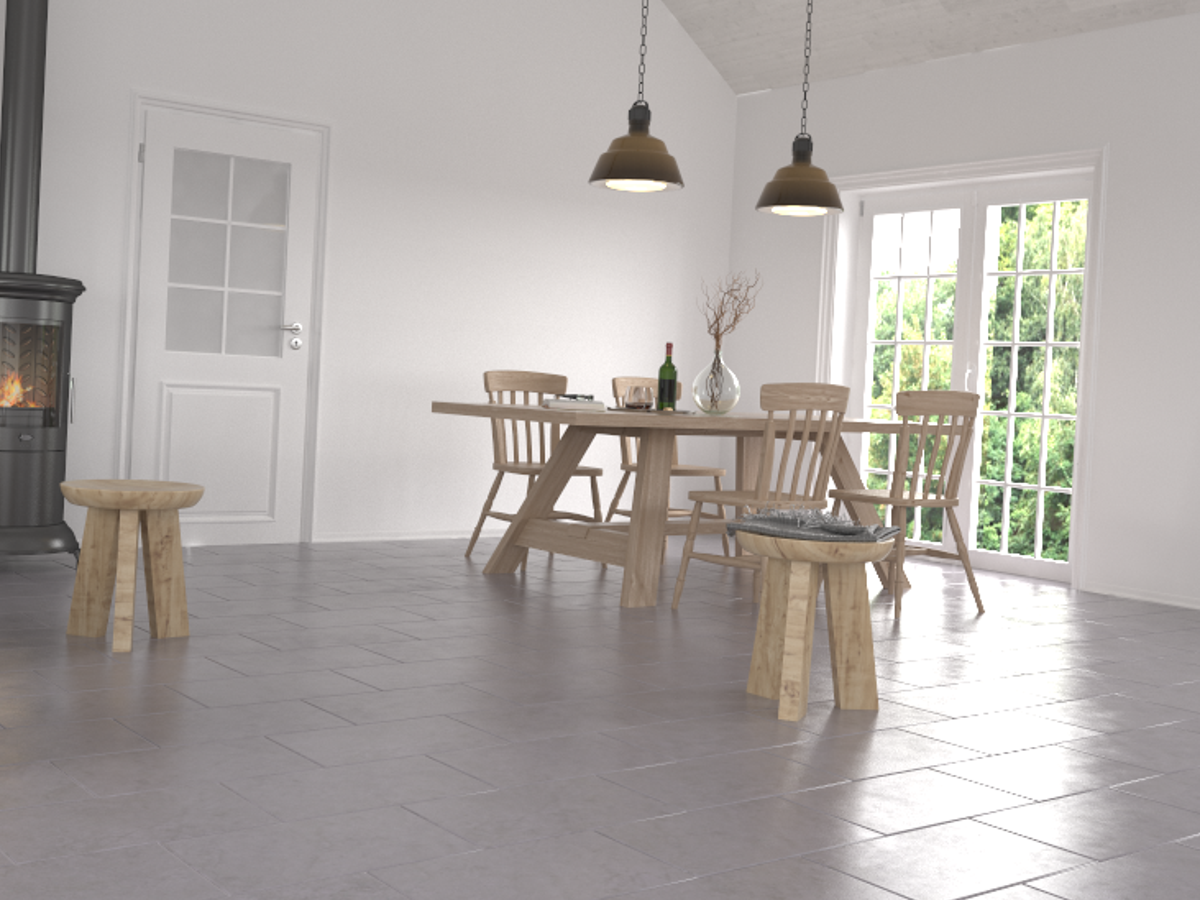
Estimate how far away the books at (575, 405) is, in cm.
603.1
